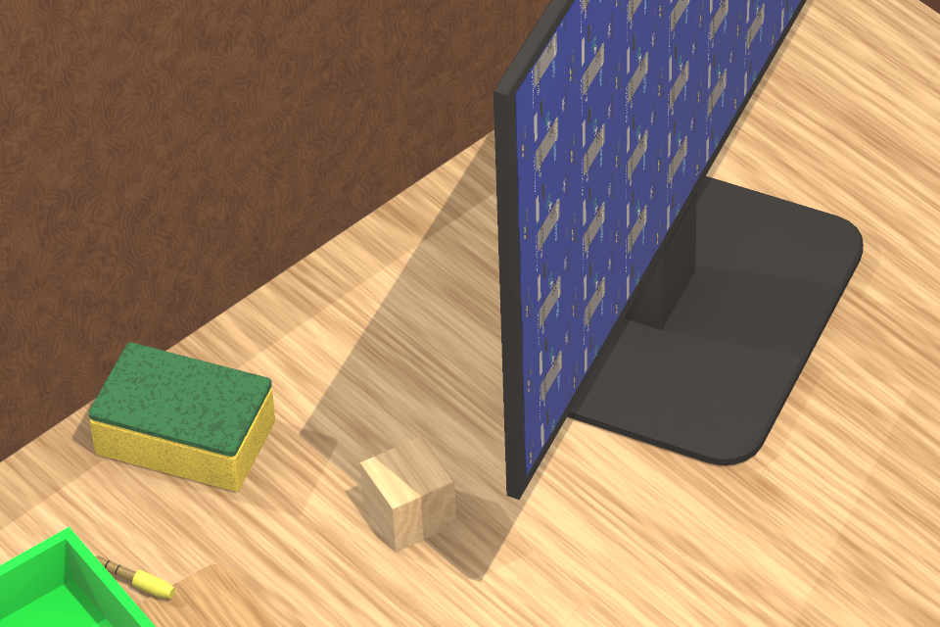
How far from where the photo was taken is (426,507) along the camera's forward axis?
2305mm

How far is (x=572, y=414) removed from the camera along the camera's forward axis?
7.815 feet

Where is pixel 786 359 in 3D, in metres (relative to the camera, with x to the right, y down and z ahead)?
(0.197, 0.028, 2.402)

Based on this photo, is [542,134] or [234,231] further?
[234,231]

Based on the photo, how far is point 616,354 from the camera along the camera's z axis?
7.902ft

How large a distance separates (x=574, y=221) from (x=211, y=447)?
31.6 centimetres

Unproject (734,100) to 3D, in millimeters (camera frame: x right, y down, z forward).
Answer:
(163, -131, 2380)

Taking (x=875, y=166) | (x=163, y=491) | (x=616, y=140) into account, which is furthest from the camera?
(x=875, y=166)

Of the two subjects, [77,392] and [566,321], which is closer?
[566,321]

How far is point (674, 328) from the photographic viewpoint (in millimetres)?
2422

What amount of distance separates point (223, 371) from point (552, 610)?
0.257m

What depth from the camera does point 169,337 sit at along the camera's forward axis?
9.489 feet

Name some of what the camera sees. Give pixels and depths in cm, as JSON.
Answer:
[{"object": "sponge", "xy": [182, 416], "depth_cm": 234.5}, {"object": "cube", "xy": [408, 494], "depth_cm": 229.6}]

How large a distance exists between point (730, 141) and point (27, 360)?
1.853ft

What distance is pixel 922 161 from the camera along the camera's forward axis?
252.7cm

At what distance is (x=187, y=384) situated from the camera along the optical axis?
2.362 metres

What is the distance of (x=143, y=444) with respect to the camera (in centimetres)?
235.1

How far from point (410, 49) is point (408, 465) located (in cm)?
66.1
